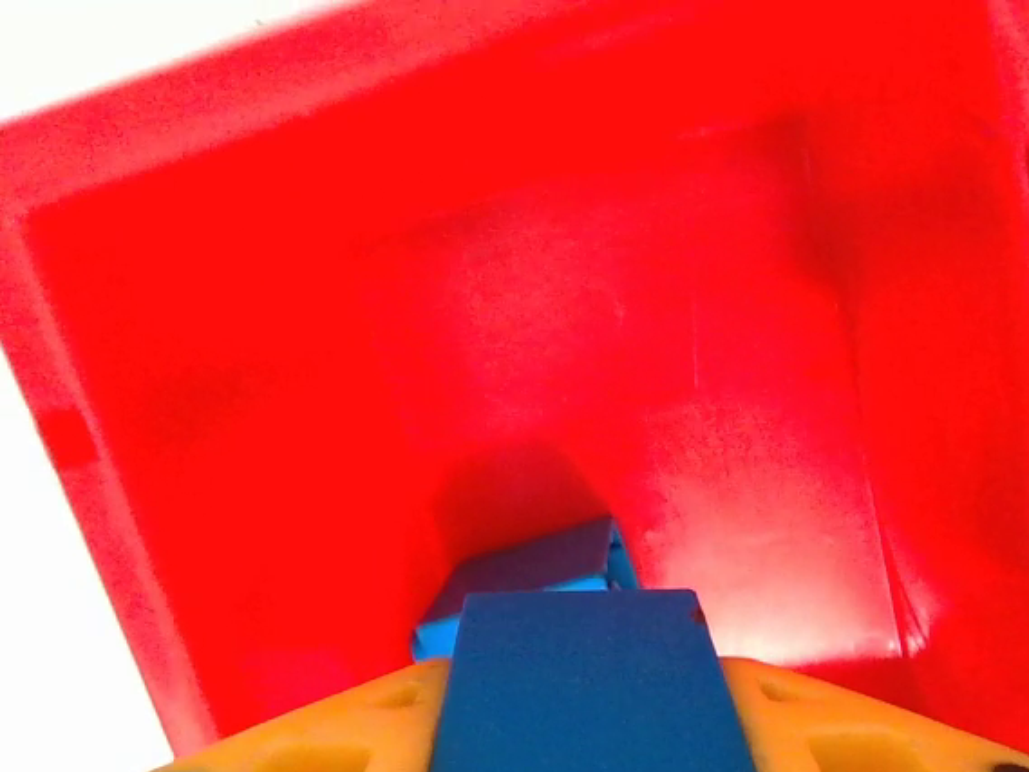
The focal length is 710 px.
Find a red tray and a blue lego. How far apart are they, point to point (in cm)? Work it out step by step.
Red tray: at (387, 290), depth ≈ 15.2 cm
Blue lego: at (592, 749), depth ≈ 6.9 cm
Offset in the image plane ≈ 7.5 cm
Depth offset = 15.2 − 6.9 = 8.3 cm
Total distance = √(offset in the image plane² + depth offset²) = √(7.5² + 8.3²) = 11.2 cm
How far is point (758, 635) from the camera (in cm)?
16.2
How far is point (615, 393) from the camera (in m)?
0.151
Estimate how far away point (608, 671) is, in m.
0.080
